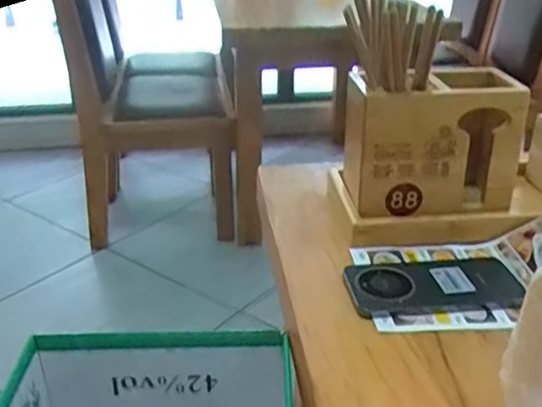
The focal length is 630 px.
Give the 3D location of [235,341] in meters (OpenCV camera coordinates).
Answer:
(-0.034, 0.135, 0.613)

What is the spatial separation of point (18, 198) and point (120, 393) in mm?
1606

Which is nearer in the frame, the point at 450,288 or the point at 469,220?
the point at 450,288

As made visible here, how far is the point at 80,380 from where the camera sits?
61.1 cm

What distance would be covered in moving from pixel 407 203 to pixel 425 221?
0.090ft

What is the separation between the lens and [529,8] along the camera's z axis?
93.97 inches

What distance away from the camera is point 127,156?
219.6 centimetres

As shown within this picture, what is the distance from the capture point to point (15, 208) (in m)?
2.046

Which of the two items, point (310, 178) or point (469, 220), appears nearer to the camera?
point (469, 220)

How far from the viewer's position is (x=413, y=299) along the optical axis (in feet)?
1.861

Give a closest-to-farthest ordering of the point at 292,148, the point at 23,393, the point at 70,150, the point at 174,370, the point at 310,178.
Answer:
the point at 23,393, the point at 174,370, the point at 310,178, the point at 70,150, the point at 292,148

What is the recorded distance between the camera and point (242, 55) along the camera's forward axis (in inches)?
67.30

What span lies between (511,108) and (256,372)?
0.370m

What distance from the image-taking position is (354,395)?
47.1 cm

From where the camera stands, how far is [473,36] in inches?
102.94

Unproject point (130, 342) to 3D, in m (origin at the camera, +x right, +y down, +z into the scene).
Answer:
(-0.136, 0.135, 0.607)

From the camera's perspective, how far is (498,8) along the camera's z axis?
2525 mm

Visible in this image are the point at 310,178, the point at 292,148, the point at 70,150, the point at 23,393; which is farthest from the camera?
the point at 292,148

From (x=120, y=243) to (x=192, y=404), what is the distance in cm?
148.8

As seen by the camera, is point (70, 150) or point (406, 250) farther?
point (70, 150)

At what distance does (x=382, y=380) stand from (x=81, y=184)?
185.5 centimetres

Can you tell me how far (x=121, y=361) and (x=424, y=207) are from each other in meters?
0.351

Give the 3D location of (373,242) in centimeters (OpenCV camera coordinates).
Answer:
(10.7, 4.1, 65.4)
